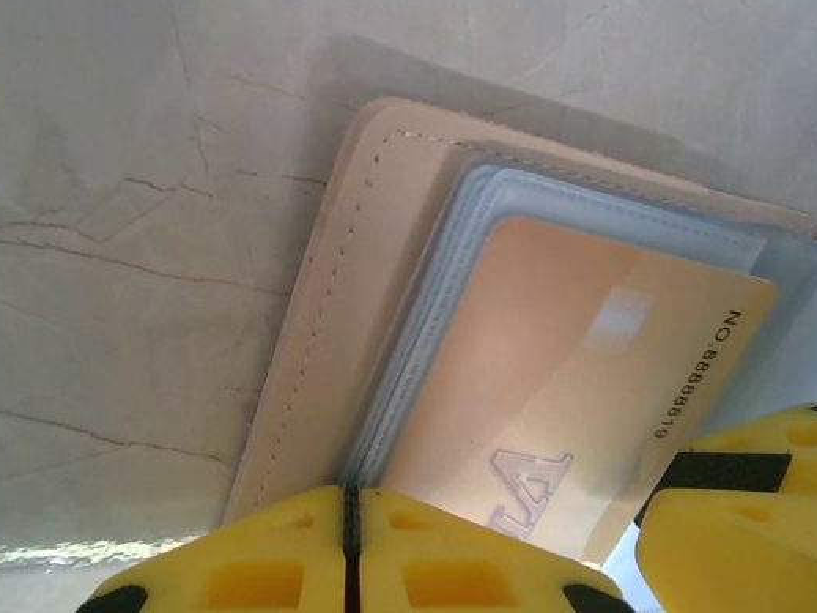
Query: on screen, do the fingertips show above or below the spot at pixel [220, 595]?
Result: above
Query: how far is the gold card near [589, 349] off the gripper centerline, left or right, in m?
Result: 0.04 to the right
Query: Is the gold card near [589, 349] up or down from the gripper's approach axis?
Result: up
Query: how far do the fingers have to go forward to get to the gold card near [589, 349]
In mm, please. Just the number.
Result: 14
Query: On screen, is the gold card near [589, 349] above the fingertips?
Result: yes
